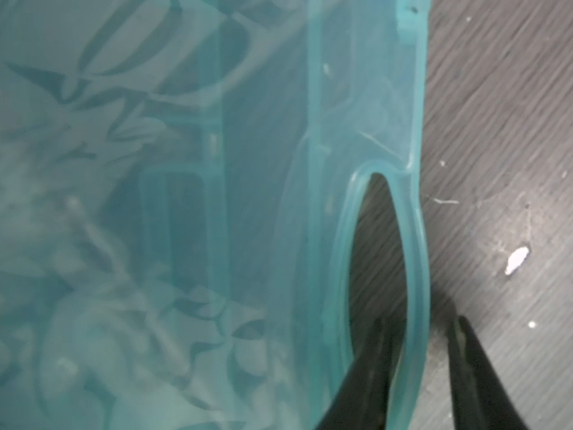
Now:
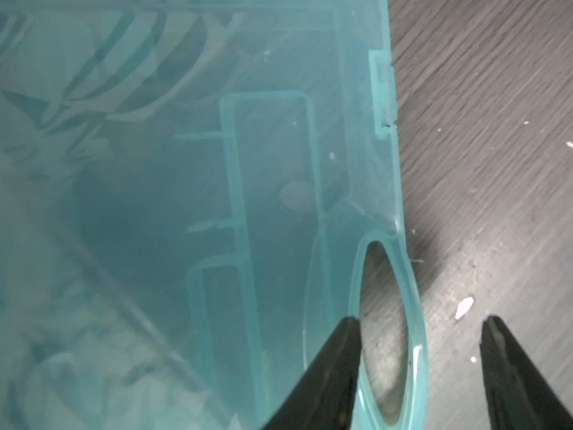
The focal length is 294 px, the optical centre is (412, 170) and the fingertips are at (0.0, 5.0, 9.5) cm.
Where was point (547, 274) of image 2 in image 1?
out of view
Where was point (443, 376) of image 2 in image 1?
[493, 344]
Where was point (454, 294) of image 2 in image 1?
[502, 243]
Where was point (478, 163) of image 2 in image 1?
[526, 62]
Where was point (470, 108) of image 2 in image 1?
out of view
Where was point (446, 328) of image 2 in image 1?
[494, 285]
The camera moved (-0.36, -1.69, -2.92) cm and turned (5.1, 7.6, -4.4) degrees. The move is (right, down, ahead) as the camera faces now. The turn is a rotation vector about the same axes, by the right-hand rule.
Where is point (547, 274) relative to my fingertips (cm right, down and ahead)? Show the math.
Same point in image 1: out of view, so can't triangulate
Depth by eye ≈ 13.2 cm
Right of the camera ≈ 6.1 cm
Down from the camera ≈ 4.3 cm
From the fingertips = (right, down, depth) - fingertips = (6.1, 4.3, 13.2) - (0.0, 5.0, 9.5) = (6.1, -0.7, 3.7) cm
Between the fingers? no
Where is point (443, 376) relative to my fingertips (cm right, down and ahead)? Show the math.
Same point in image 1: (493, 344)
Lens distortion: small
Corrected for the turn = (493, 344) rotated by (-5.1, -7.6, 4.4) degrees = (441, 381)
Shift in y = 381 - 376 = 5 px, too small to triangulate
Depth by eye ≈ 12.5 cm
Right of the camera ≈ 1.3 cm
Down from the camera ≈ 8.2 cm
From the fingertips = (right, down, depth) - fingertips = (1.3, 8.2, 12.5) - (0.0, 5.0, 9.5) = (1.3, 3.2, 3.0) cm
Between the fingers? no
